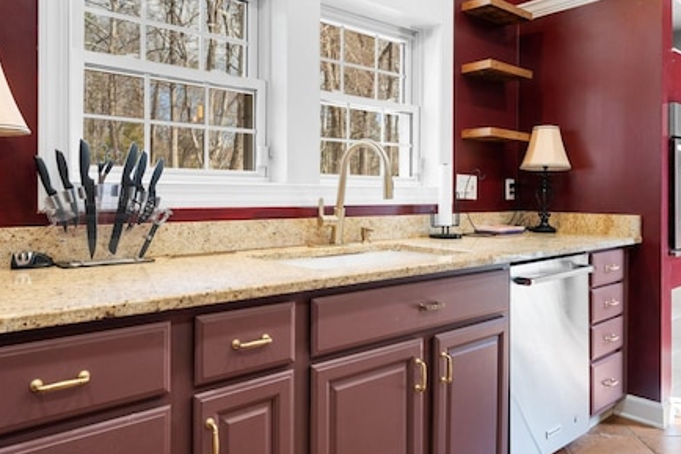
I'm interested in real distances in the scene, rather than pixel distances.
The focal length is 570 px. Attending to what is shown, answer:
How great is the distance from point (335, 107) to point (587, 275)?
1.34 metres

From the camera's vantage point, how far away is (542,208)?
3114mm

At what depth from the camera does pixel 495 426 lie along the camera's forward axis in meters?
2.04

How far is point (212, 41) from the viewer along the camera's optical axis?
2.19 meters

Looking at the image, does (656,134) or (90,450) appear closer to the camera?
(90,450)

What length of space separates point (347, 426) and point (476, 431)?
61 cm

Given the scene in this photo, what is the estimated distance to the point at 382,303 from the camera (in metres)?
1.62

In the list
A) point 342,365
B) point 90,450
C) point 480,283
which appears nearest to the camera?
point 90,450

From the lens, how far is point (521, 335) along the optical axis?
2134mm

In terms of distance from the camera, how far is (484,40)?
3.03m

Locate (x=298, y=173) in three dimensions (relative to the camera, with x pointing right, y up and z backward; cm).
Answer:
(-16, 21, -225)

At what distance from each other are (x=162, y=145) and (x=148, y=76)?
9.8 inches

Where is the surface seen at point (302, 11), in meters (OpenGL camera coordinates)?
(-0.15, 0.86, -2.22)

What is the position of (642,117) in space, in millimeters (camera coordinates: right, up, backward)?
(1482, 540, -2708)

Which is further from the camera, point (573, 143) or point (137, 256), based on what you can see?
point (573, 143)

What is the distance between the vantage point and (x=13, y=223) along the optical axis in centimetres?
163

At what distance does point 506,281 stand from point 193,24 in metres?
1.51

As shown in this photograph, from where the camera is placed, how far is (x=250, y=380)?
136 centimetres

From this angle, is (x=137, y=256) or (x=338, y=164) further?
(x=338, y=164)

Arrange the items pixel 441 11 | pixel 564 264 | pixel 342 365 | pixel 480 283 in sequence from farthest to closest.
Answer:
1. pixel 441 11
2. pixel 564 264
3. pixel 480 283
4. pixel 342 365

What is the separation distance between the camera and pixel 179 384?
1.25 meters

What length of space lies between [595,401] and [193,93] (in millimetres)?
2171

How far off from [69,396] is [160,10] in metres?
1.47
